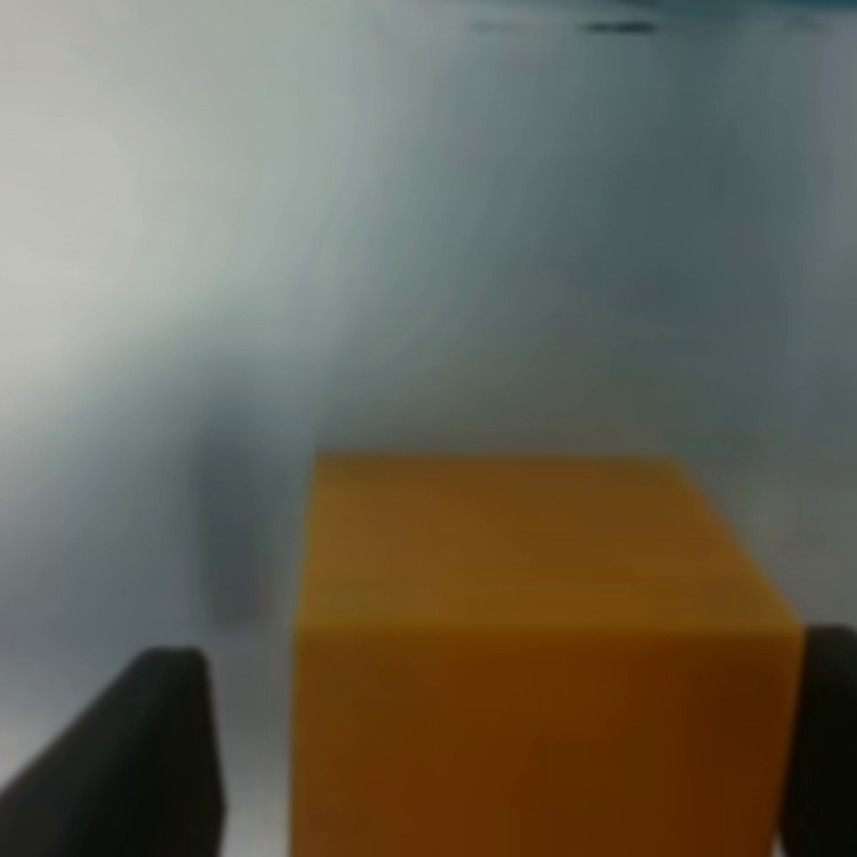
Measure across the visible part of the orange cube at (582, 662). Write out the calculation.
Actual size ≈ 3.9 cm
Edges: (294, 662), (800, 662)
Size in pixels = 800 - 294 = 506 px
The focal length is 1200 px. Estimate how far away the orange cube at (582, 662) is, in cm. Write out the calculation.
Depth = focal length × actual size / size in pixels = 1200 × 3.9 / 506 = 9.2 cm
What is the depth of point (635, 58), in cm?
11.9
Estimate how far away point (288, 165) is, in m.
0.119
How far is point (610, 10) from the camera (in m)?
0.118
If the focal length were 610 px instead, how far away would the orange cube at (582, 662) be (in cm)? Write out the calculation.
Depth = focal length × actual size / size in pixels = 610 × 3.9 / 506 = 4.7 cm
